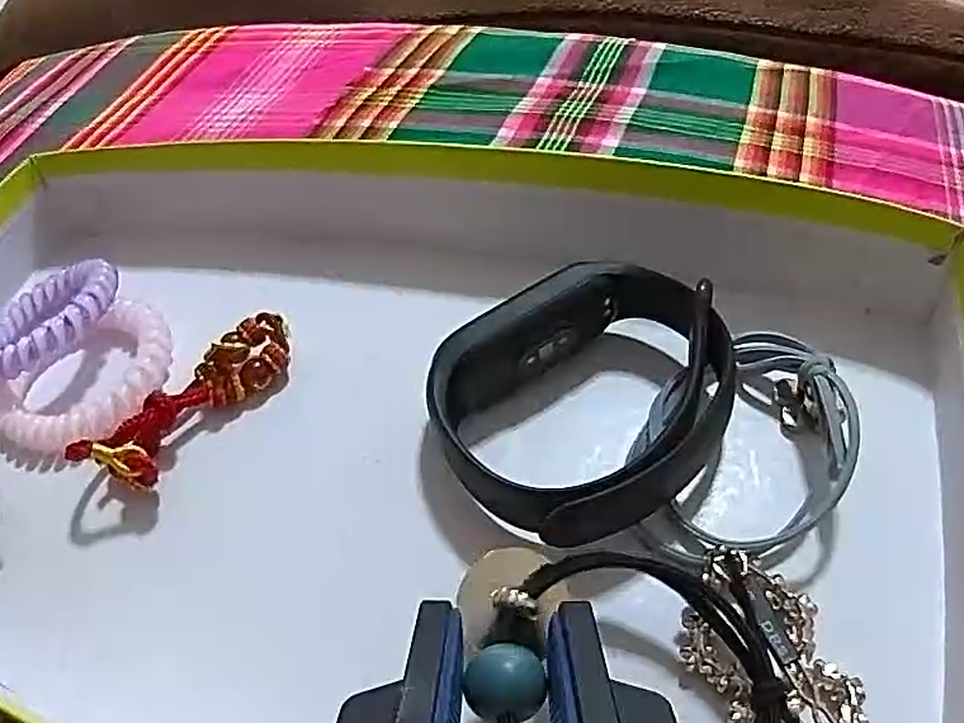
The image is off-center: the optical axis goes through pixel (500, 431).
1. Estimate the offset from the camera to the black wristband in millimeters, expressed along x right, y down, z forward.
(11, -23, 164)
